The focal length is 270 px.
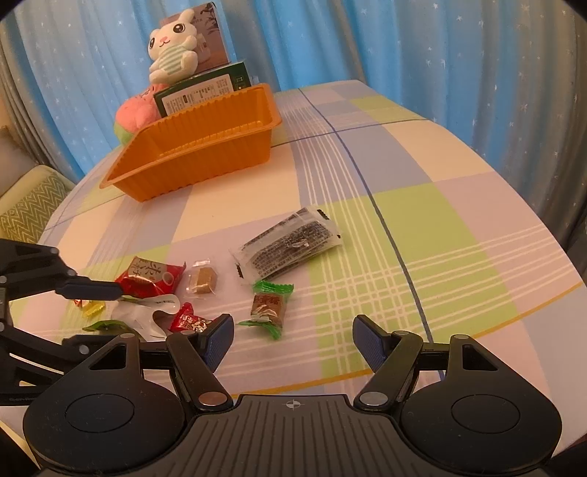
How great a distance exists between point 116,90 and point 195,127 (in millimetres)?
729

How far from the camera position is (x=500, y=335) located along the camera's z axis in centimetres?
13.9

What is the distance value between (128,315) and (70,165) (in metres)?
1.51

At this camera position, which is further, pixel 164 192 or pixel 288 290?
pixel 164 192

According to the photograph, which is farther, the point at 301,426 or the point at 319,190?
the point at 319,190

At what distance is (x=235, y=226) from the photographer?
0.909ft

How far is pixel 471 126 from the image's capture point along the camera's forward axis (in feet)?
2.38

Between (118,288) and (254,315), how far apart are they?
12.0 centimetres

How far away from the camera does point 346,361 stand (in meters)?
0.16

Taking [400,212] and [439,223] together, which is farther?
[400,212]

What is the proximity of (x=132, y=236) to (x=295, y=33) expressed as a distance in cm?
76.6

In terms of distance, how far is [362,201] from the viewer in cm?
26.4

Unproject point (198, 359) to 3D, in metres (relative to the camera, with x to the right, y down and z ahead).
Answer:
(-0.028, 0.032, 0.074)

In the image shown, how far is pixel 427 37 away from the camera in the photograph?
0.52 m

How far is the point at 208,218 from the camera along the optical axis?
298mm

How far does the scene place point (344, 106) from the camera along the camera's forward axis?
1.555ft

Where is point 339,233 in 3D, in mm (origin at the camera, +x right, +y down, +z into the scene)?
(37, -16, 221)

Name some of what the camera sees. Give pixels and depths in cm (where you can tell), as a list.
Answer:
- pink plush (138,112): 51.2 cm
- white rabbit toy (172,48): 41.5 cm
- cushion (28,209)
- green box (200,90): 46.1 cm
- orange tray (206,147): 30.7 cm
- green-ended candy (270,306): 18.5 cm
